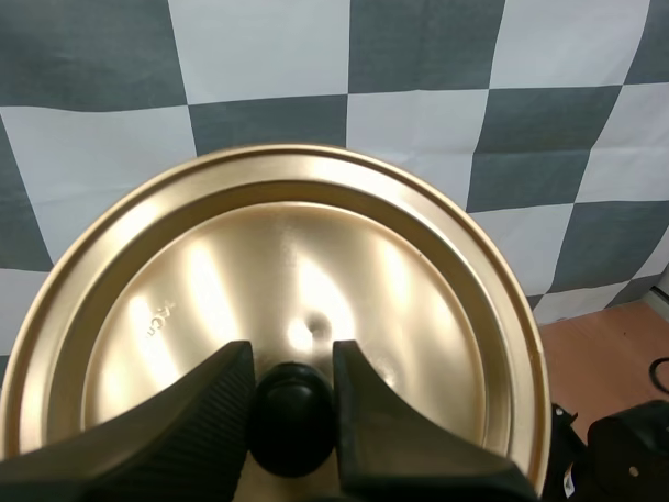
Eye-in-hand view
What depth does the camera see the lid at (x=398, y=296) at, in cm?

Roughly 15 centimetres

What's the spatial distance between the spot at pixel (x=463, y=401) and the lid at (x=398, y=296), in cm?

Roughly 4 centimetres

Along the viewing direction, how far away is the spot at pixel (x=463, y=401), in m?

Roughly 0.15 metres

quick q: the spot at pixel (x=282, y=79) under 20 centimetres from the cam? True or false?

False

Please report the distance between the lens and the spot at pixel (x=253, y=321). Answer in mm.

Roughly 146 millimetres

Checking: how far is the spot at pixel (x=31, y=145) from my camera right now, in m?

Roughly 0.38 metres

